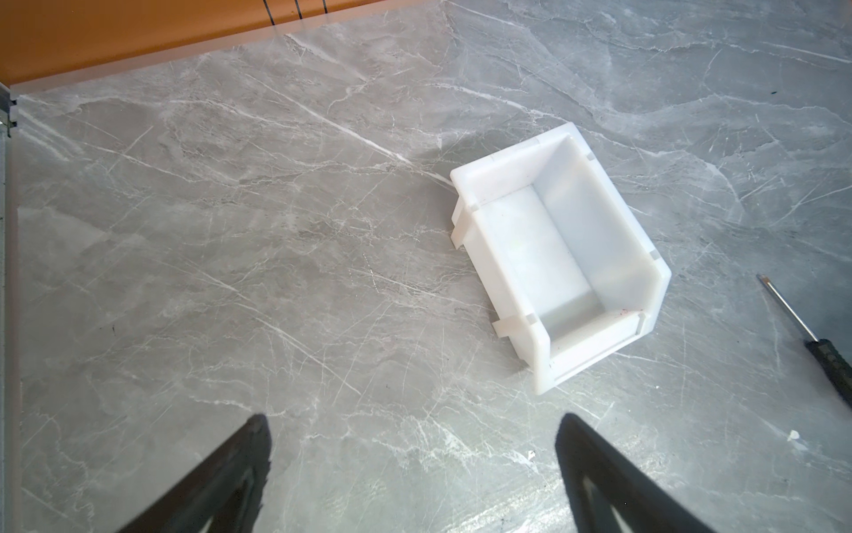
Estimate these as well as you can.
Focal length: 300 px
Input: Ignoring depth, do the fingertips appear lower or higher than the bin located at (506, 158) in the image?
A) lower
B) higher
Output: A
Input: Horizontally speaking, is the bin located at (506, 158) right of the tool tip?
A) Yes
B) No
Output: A
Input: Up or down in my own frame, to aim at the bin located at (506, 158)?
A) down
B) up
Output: B
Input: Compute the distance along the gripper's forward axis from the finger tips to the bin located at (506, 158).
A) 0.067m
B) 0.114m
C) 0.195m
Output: C
